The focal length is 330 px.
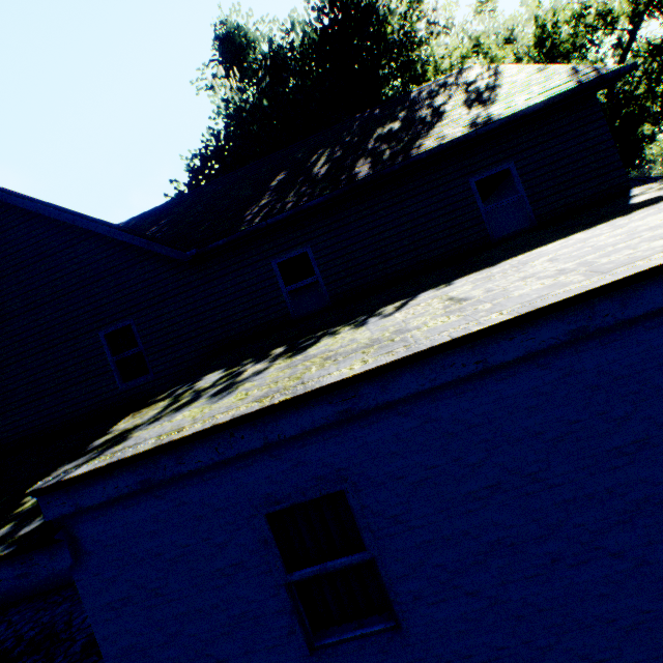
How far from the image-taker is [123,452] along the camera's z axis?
3.33 m

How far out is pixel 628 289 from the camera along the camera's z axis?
2.74 metres

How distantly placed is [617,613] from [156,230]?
1290cm

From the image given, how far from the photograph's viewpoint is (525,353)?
2842 millimetres

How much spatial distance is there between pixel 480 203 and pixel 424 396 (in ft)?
20.9

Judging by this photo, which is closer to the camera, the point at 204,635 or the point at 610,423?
the point at 610,423

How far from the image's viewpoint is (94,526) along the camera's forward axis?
11.2ft

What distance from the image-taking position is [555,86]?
7500 mm

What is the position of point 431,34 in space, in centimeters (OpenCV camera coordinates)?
(378, -1121, 1252)

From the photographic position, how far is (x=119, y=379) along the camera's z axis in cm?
878

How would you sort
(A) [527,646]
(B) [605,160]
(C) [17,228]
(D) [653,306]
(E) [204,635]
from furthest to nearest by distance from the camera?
(C) [17,228] → (B) [605,160] → (E) [204,635] → (A) [527,646] → (D) [653,306]

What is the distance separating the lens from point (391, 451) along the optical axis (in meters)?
3.05

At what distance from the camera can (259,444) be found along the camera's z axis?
10.2ft

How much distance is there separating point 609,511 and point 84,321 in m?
10.9

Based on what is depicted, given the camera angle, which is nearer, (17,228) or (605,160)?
(605,160)

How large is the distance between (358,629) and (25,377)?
34.4ft

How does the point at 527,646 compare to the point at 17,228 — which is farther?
the point at 17,228

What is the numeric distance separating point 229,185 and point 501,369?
11.8m

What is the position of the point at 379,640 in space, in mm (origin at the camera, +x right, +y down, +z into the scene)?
(452, 2902, 3111)

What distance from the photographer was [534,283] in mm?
3418

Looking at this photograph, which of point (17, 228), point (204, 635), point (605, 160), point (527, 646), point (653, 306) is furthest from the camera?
point (17, 228)

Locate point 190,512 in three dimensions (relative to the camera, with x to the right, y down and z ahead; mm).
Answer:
(-1401, 1791, 3285)

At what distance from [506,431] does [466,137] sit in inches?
268
